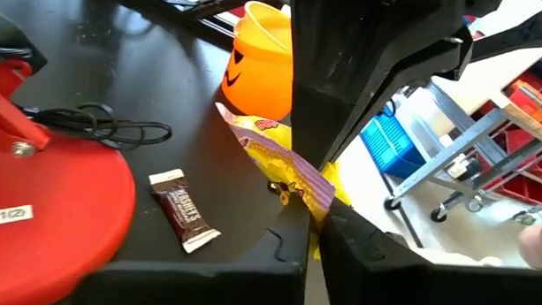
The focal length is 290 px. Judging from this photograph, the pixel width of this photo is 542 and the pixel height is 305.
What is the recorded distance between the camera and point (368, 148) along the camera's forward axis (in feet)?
8.636

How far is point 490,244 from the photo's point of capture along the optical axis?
2.533m

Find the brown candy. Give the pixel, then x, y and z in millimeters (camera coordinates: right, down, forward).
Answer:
(182,209), at (-76, 50, 247)

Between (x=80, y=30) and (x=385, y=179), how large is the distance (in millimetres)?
2394

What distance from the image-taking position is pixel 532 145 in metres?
1.931

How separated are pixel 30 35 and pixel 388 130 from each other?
255.2cm

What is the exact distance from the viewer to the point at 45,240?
0.166m

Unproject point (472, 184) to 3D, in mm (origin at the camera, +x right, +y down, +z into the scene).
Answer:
(1607, 254, 2227)

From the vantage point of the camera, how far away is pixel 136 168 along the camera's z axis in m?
0.260

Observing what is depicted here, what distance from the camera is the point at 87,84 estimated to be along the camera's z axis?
29.8 cm

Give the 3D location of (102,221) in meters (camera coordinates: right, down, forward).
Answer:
(-0.112, 0.046, 0.190)

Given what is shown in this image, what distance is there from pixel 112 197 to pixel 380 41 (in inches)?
7.81

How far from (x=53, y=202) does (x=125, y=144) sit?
0.075 metres

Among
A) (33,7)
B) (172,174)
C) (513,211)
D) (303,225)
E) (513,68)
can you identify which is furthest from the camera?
(513,211)

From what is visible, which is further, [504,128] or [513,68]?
[504,128]

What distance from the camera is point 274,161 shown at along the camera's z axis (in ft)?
0.357

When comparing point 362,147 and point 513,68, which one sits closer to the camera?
point 513,68

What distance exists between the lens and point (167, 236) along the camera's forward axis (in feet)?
0.761
